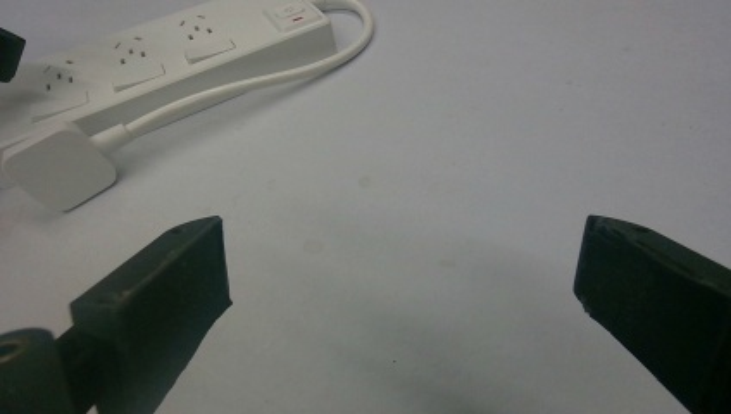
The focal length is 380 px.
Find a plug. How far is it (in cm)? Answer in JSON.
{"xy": [57, 166], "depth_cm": 18.1}
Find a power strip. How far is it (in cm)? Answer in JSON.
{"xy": [106, 90], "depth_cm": 22.3}
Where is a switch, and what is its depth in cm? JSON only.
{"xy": [204, 52], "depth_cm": 23.3}
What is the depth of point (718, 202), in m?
0.158
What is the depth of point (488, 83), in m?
0.223
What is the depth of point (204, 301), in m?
0.078
